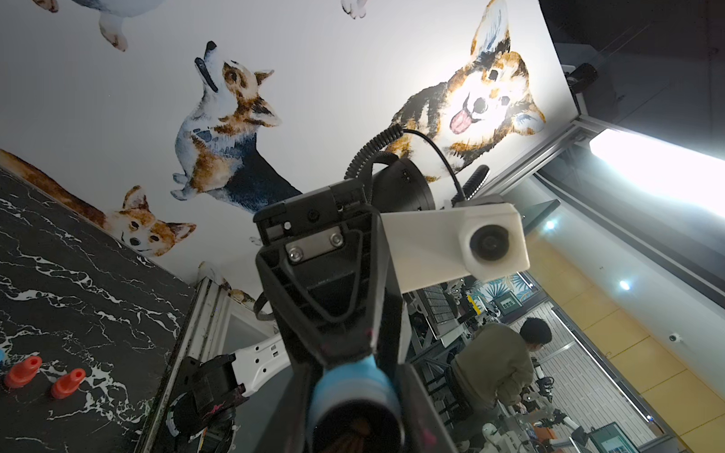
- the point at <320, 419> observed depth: 0.081 m
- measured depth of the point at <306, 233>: 0.166 m
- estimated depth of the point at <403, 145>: 0.656 m
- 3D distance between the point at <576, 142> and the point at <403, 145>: 0.395 m
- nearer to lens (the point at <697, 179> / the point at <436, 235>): the point at <436, 235>
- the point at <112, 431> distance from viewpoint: 0.445 m
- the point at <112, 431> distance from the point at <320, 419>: 0.555 m
